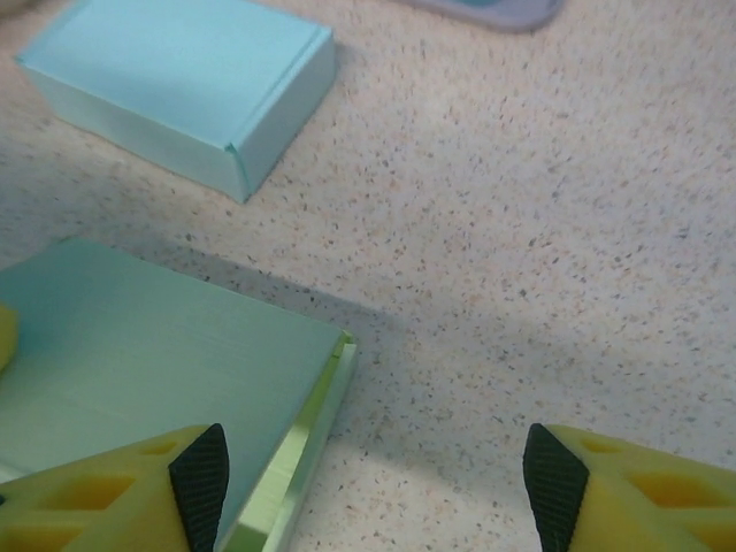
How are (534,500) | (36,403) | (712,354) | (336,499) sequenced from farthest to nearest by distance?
(712,354), (336,499), (36,403), (534,500)

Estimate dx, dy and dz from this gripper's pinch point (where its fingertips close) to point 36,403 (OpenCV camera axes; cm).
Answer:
(-10.5, 0.3, 4.5)

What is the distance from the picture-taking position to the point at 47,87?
0.261 m

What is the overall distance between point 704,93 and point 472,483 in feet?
0.956

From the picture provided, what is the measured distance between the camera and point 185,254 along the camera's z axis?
25.3 cm

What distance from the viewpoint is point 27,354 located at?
0.496ft

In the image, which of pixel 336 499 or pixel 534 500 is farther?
pixel 336 499

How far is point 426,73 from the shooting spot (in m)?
0.303

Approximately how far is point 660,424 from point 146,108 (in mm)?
308

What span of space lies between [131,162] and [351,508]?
237mm

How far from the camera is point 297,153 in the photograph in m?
0.278

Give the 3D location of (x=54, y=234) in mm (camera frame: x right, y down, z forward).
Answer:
(-183, -27, 259)

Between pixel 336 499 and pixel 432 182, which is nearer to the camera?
pixel 336 499

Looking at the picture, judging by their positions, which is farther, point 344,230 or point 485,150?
point 485,150

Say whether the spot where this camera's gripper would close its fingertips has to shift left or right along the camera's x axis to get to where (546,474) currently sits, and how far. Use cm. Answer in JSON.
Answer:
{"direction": "right", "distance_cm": 3.1}

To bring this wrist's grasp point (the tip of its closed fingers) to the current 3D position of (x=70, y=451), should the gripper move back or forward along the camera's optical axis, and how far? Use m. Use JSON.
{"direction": "forward", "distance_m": 0.035}

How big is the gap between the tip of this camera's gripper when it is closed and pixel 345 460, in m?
0.129

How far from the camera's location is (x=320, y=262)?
0.821 feet

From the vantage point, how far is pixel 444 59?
0.307 m

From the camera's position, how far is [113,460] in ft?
0.240

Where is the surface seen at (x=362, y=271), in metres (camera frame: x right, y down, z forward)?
(-0.004, -0.005, 0.248)

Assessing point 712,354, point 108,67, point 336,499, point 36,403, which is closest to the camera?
point 36,403

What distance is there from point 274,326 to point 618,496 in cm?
14.7

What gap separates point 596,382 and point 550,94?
0.615ft

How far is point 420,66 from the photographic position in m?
0.305

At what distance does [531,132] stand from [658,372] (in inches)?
6.19

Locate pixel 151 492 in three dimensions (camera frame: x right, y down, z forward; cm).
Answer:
(-3.1, 3.0, 6.4)
